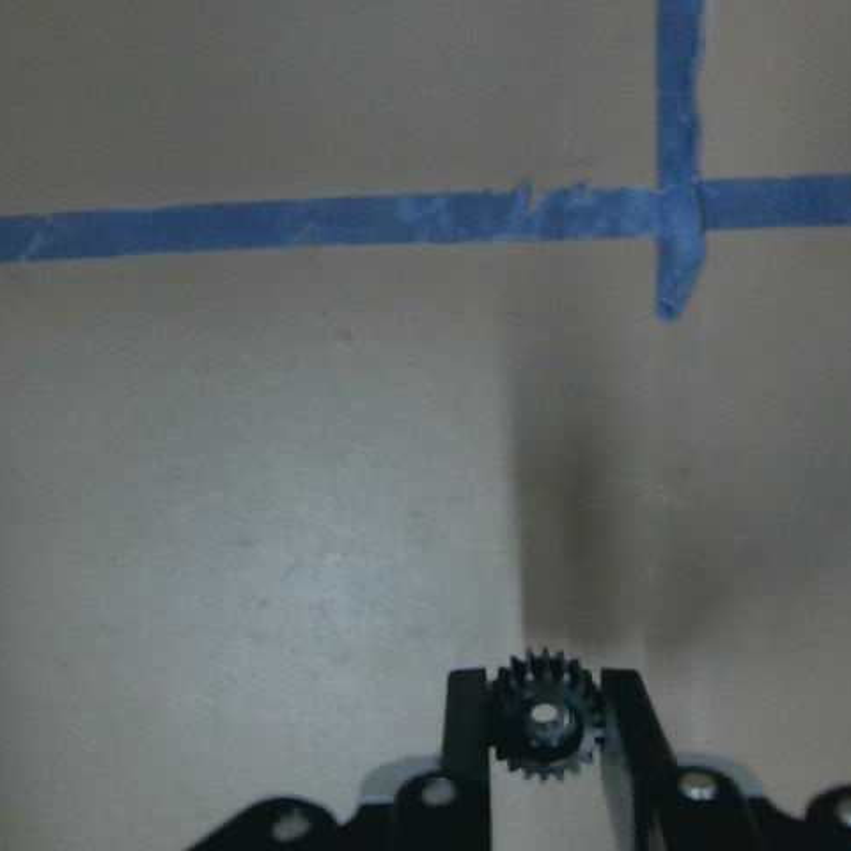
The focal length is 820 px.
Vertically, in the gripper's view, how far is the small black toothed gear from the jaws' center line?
Up 0.6 cm.

